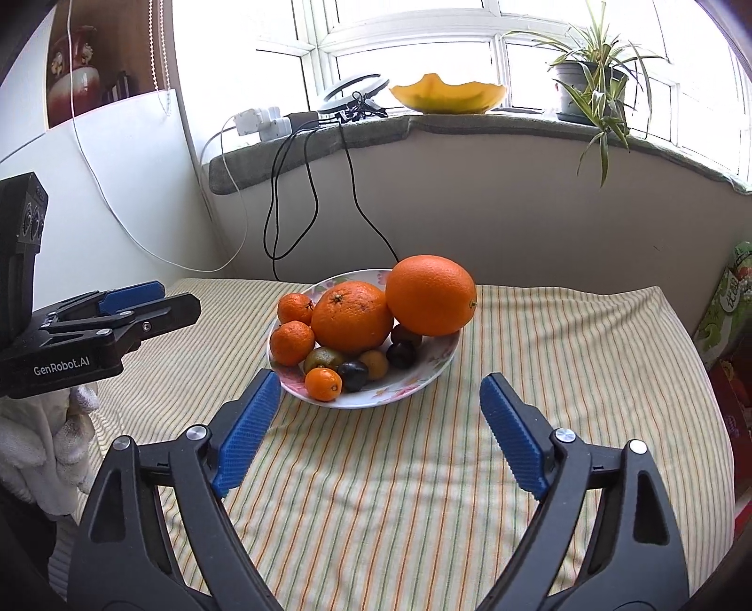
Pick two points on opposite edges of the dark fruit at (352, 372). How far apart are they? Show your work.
Real size ~ 2.4 cm
Edge pixels: (348, 361), (360, 389)
Apparent size = sqrt((360 - 348)**2 + (389 - 361)**2) = 30 px
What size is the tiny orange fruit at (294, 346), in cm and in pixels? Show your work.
Real size ~ 3.3 cm
Edge pixels: (279, 327), (304, 359)
Apparent size = sqrt((304 - 279)**2 + (359 - 327)**2) = 41 px
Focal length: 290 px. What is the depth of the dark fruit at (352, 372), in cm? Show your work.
Depth = focal length * real size / apparent size = 290 * 2.4 / 30 = 23.2 cm
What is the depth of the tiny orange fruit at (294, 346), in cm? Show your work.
Depth = focal length * real size / apparent size = 290 * 3.3 / 41 = 23.3 cm
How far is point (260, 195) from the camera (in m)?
0.492
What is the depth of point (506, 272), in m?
0.464
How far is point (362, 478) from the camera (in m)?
0.176
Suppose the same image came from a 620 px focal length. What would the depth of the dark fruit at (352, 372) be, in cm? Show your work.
Depth = focal length * real size / apparent size = 620 * 2.4 / 30 = 49.6 cm
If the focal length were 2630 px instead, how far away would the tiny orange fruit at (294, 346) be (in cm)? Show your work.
Depth = focal length * real size / apparent size = 2630 * 3.3 / 41 = 211.7 cm
